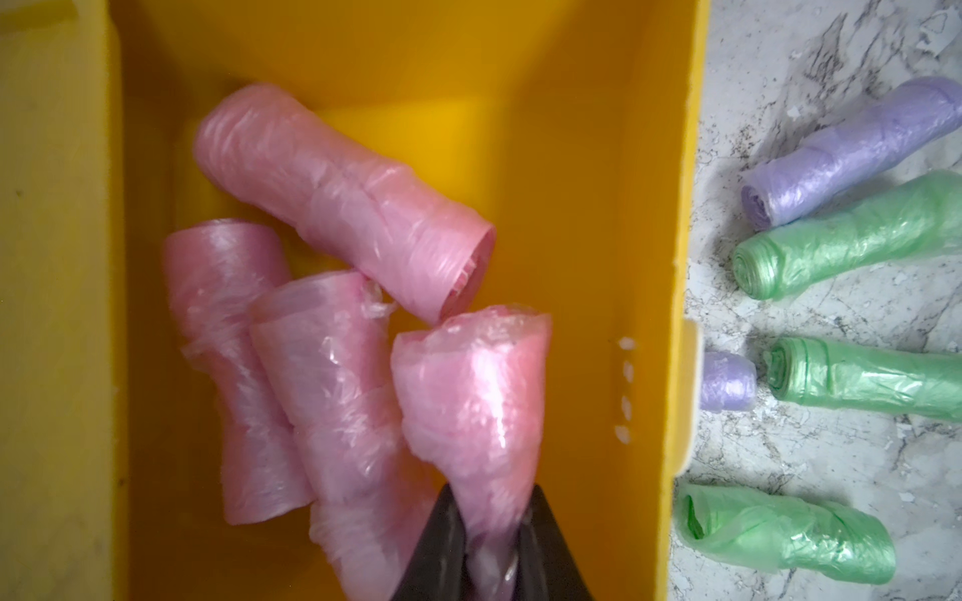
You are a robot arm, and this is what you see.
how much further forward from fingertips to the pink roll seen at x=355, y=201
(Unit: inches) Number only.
1.8
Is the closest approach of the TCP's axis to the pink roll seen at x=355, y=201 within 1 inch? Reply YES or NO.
NO
